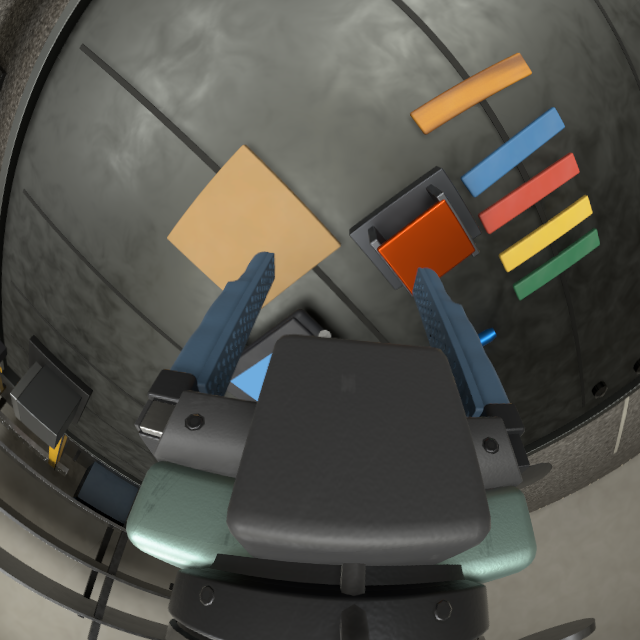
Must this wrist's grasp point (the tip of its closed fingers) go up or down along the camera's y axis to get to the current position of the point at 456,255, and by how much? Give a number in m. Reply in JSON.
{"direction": "up", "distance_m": 0.042}

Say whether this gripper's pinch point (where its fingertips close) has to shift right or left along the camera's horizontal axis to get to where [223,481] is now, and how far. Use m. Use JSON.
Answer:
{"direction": "left", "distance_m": 0.033}

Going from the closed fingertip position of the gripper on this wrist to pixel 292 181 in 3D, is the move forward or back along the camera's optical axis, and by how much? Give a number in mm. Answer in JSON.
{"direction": "forward", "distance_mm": 170}

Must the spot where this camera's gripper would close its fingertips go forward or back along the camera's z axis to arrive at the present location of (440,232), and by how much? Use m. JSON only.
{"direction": "forward", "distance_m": 0.113}

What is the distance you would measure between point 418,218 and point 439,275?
0.226 feet

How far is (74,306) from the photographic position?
1.627ft

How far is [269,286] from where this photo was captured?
155 mm

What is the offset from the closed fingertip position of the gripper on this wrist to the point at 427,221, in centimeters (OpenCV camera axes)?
(9.4, -7.2, 10.8)

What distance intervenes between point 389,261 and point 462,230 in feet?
0.28

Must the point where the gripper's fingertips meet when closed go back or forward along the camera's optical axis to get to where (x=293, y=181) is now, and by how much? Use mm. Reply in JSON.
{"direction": "forward", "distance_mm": 170}

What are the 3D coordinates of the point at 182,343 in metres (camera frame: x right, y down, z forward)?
(-0.259, 0.044, 0.517)

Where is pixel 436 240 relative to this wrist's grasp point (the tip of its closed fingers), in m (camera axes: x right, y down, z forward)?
(0.106, -0.055, 0.118)

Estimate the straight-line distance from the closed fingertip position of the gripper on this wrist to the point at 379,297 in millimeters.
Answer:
265

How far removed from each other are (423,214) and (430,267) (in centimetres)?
5.9

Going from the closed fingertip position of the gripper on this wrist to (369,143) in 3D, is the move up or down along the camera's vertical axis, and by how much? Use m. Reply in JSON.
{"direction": "up", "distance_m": 0.179}

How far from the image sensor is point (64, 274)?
44.8 cm

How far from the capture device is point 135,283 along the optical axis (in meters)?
0.45

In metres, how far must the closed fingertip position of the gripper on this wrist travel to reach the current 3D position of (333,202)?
0.22

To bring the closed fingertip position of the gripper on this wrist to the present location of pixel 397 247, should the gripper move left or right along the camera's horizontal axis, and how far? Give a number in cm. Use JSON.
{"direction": "right", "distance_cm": 6.4}

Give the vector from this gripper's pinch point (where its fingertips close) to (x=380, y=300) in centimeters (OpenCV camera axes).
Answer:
(7.3, -0.1, 25.8)
